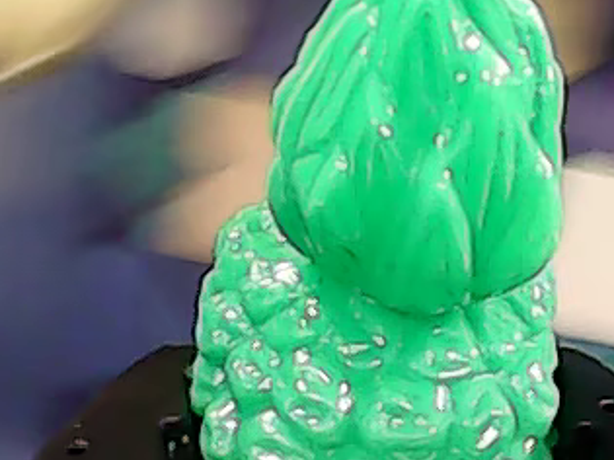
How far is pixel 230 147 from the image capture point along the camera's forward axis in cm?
34.7

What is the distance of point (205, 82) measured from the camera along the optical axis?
339 mm

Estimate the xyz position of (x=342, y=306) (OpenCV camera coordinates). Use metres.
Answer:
(0.003, 0.007, 0.123)

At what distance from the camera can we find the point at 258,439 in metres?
0.12

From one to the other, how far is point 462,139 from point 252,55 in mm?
228

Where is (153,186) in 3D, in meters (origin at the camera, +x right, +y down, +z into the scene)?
(-0.042, -0.012, 0.352)

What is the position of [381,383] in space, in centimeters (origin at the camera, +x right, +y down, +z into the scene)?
(0.7, 1.4, 11.8)

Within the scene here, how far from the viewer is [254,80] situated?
1.108ft

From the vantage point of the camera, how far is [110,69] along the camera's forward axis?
1.109 ft

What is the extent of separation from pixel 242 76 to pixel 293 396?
0.23 m

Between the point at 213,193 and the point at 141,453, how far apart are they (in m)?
0.24

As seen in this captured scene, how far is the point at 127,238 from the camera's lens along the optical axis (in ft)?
1.17

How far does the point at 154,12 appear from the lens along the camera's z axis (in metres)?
0.33

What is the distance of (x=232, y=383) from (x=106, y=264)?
0.24 m

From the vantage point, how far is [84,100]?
33.9 centimetres

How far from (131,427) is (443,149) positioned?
0.04m

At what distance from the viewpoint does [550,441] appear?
0.411 ft
